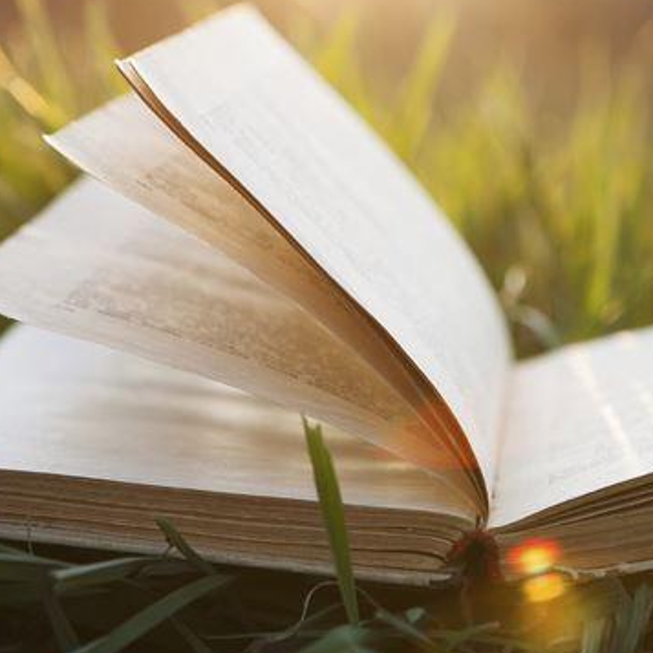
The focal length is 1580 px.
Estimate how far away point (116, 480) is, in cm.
32.9
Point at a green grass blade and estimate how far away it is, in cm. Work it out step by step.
Pixel: (333, 518)
Endpoints: (306, 417), (355, 622)
Size in pixels = √((355 - 306)² + (622 - 417)²) = 211 px
True size ≈ 4.1 cm
Distance = focal length · true size / size in pixels = 1580 · 4.1 / 211 = 30.7 cm
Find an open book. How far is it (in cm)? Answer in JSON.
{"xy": [401, 372], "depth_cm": 33.3}
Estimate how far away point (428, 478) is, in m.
0.343
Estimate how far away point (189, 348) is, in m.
0.336
